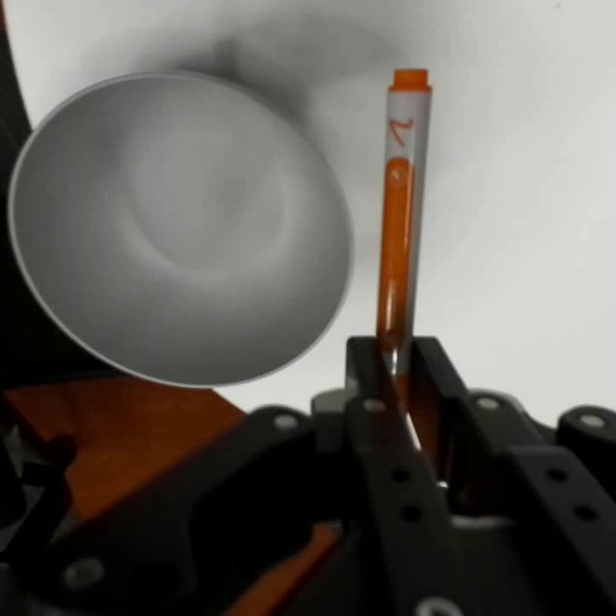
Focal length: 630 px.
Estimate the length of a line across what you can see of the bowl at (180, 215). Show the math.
True size: about 17.1 cm
Edges: (36, 130), (325, 329)
Size in the image = sqrt((325 - 36)^2 + (329 - 130)^2) = 351 px
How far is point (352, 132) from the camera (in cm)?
33.9
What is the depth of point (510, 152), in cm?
34.0
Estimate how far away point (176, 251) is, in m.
0.39
